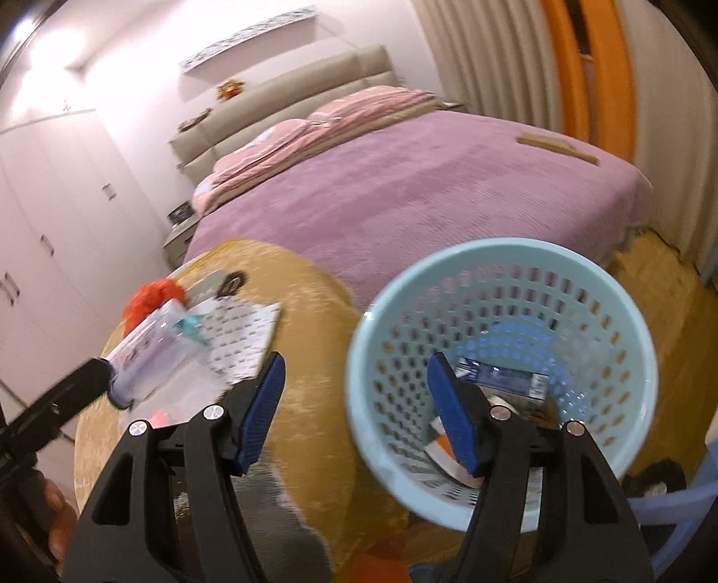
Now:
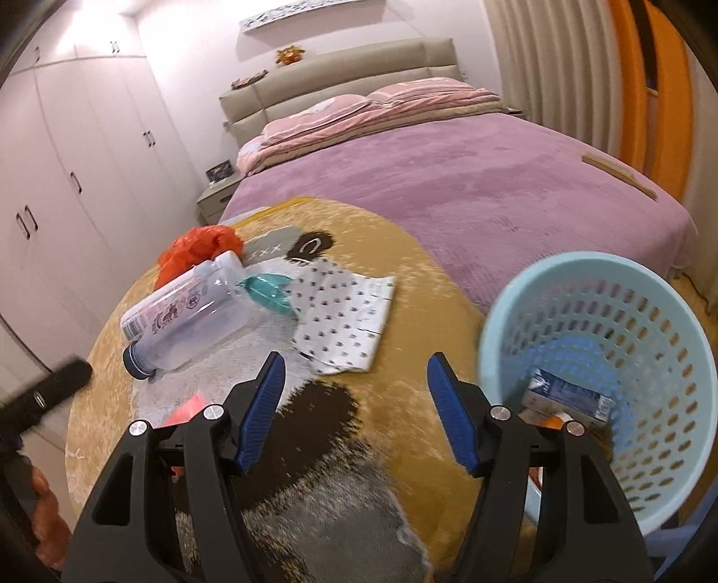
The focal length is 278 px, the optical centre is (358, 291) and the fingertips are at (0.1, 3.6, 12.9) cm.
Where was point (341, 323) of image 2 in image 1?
[243, 344]
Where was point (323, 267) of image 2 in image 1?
[227, 304]
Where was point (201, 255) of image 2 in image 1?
[152, 306]
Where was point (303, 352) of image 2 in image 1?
[216, 370]
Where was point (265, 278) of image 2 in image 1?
[191, 318]
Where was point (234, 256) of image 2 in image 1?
[175, 303]
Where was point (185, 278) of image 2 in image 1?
[142, 326]
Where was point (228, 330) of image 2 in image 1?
[176, 361]
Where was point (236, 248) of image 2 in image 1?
[178, 295]
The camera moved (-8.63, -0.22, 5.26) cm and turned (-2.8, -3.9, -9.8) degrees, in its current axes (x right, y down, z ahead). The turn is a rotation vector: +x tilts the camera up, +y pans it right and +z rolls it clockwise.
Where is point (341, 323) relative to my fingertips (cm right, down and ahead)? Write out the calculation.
In image 1: (243, 344)
Lens distortion: too large to triangulate
Estimated depth ≈ 20.1 cm
Right of the camera = (x - centre x) * depth / focal length = (341 - 358) * 20.1 / 278 = -1.2 cm
Down from the camera = (y - centre y) * depth / focal length = (323 - 291) * 20.1 / 278 = 2.3 cm
From the fingertips = (right, down, depth) - fingertips = (-1.2, 2.3, 20.1) - (0.1, 3.6, 12.9) = (-1.3, -1.3, 7.2) cm
Would closing now pinch that exact spot? no
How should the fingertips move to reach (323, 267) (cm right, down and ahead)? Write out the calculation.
In image 1: (227, 304)
Lens distortion: too large to triangulate
Estimated depth ≈ 20.9 cm
Right of the camera = (x - centre x) * depth / focal length = (323 - 358) * 20.9 / 278 = -2.6 cm
Down from the camera = (y - centre y) * depth / focal length = (267 - 291) * 20.9 / 278 = -1.8 cm
From the fingertips = (right, down, depth) - fingertips = (-2.6, -1.8, 20.9) - (0.1, 3.6, 12.9) = (-2.7, -5.4, 8.0) cm
Would closing now pinch that exact spot? no
